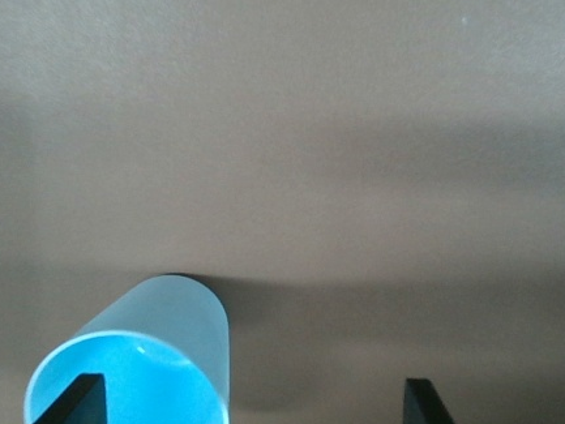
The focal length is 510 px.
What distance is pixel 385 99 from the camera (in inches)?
9.40

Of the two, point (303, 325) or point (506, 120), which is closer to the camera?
point (506, 120)

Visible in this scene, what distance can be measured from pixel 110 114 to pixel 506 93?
0.19 metres

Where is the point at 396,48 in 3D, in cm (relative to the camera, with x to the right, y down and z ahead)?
(5.2, -7.5, 23.3)

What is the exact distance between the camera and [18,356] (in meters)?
0.28

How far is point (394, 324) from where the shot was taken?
267 millimetres

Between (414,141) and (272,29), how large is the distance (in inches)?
3.36

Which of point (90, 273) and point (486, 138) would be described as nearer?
point (486, 138)

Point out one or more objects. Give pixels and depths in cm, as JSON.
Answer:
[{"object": "upright cup", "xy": [138, 412], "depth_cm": 23.8}, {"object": "brown table", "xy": [389, 93], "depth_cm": 23.8}]

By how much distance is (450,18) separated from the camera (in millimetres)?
229

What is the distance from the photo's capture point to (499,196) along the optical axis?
0.25m

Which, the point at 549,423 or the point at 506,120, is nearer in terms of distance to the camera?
the point at 506,120

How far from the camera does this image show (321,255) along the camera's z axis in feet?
0.85

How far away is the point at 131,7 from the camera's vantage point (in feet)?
0.76

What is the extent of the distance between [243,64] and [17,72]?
0.11 meters

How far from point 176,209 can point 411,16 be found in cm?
14.4

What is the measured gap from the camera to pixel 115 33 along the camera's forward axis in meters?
0.23

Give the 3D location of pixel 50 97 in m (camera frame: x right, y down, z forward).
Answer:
(-0.112, -0.055, 0.243)
